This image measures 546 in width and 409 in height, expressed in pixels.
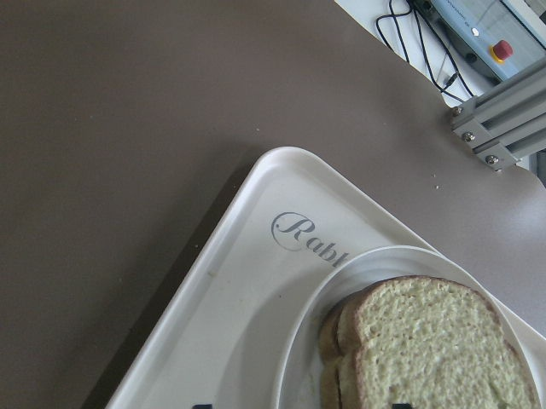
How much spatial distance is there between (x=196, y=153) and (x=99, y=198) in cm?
6.0

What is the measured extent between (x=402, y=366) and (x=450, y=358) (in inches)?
1.26

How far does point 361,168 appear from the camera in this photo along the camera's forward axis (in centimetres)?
29.3

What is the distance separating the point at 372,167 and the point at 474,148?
13.1 centimetres

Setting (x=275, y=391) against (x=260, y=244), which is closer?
(x=275, y=391)

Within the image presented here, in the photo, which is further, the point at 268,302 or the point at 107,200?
the point at 268,302

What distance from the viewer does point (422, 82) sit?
14.47 inches

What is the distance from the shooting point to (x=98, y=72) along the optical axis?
0.722ft

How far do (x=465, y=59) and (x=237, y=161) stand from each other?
1.795 ft

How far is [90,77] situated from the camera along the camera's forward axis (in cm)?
21.7

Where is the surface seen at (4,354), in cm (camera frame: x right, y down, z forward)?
(-10.9, 6.0, 16.0)

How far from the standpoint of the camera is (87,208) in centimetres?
19.4

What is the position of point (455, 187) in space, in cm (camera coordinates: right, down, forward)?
(15.5, -1.7, 33.9)

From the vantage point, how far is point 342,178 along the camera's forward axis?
26.3 cm

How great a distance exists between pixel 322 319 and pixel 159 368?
0.310 ft

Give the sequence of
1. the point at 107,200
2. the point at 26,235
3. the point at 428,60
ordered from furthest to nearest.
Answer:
the point at 428,60, the point at 107,200, the point at 26,235

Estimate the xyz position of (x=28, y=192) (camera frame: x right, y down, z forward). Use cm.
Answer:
(-11.4, -0.6, 18.4)

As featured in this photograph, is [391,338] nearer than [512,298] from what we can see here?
Yes

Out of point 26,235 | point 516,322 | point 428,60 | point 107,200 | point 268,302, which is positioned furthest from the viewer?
point 428,60

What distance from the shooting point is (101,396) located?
17.1 centimetres

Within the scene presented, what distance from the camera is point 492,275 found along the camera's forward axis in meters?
0.324

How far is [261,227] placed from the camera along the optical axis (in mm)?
234

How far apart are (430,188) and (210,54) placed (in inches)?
7.85
